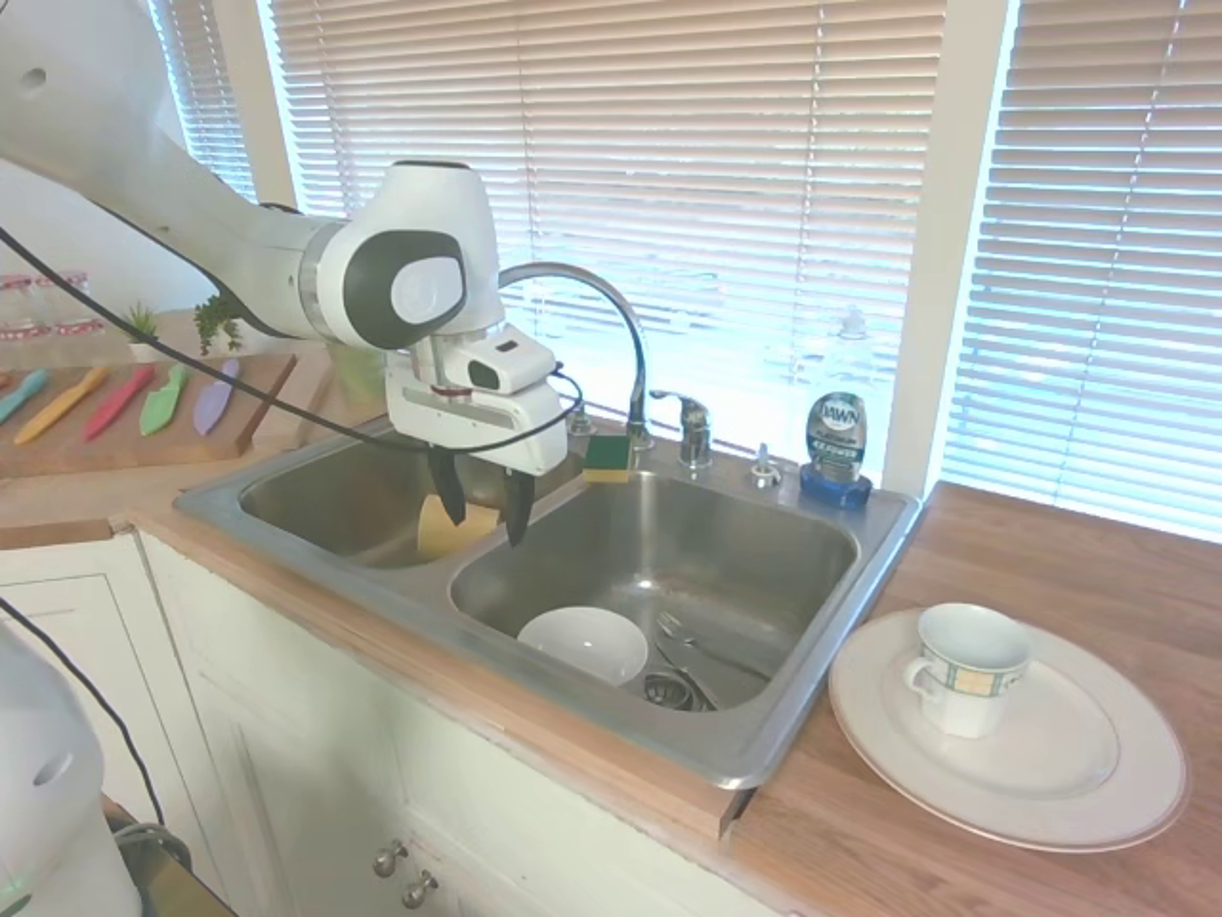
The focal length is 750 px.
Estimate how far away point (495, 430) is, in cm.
65.9
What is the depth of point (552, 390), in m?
0.646
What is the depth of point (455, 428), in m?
0.691
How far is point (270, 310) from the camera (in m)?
0.565
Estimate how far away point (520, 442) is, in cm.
64.5
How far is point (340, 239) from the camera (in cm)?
52.5
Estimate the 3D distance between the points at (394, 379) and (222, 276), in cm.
19.0
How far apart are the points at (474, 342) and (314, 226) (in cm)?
14.8
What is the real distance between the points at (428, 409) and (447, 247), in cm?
19.1
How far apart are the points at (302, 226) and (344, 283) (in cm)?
8.2
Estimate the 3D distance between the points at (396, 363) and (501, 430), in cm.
13.5
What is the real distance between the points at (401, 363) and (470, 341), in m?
0.113
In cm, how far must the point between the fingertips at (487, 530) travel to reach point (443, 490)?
6.0
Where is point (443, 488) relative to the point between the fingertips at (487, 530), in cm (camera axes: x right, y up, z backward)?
-4.3, 4.3, 0.4
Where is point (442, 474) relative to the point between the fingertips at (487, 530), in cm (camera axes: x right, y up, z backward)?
-4.4, 5.6, 1.2
